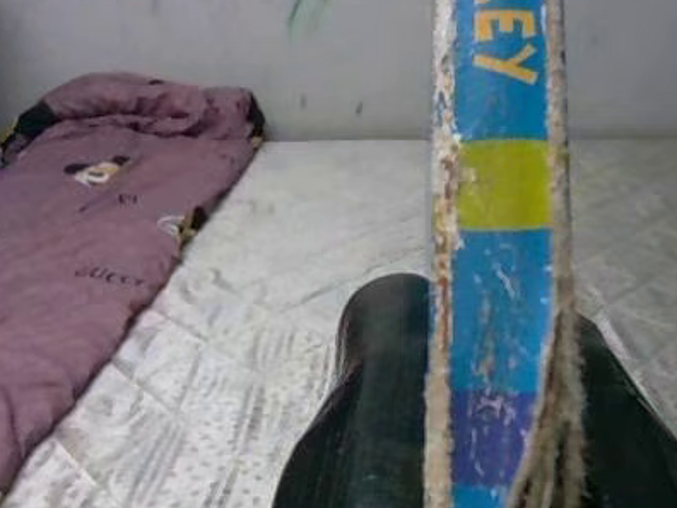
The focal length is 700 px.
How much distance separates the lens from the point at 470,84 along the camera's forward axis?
0.221ft

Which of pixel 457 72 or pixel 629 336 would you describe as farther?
pixel 629 336

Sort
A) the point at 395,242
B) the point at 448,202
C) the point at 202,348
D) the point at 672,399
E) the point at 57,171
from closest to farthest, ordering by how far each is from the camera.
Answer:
the point at 448,202 → the point at 672,399 → the point at 202,348 → the point at 395,242 → the point at 57,171

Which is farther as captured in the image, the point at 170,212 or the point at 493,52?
the point at 170,212

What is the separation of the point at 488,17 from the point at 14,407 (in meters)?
0.733

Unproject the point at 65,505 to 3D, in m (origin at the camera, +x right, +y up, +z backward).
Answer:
(-0.232, -0.216, -0.623)

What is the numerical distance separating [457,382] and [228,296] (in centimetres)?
88.2

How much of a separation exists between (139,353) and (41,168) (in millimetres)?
646

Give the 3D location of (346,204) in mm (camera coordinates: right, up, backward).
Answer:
(15, 83, -1184)

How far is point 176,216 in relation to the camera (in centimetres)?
109.4

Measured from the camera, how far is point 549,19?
6.9 cm

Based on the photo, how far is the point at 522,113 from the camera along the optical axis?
0.065 m

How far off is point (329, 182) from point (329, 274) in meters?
0.356

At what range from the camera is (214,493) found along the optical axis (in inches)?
24.22

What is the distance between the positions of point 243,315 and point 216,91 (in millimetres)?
701

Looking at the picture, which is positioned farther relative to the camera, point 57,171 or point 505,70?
point 57,171

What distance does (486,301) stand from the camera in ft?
0.199

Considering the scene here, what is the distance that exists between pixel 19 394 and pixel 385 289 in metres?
0.713

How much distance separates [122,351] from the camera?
83.1cm

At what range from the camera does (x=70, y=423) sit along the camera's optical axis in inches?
28.50

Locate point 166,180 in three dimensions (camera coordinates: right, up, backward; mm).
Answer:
(-290, 125, -1237)

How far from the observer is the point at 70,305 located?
88.9cm

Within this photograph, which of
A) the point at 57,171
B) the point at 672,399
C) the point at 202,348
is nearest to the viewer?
the point at 672,399
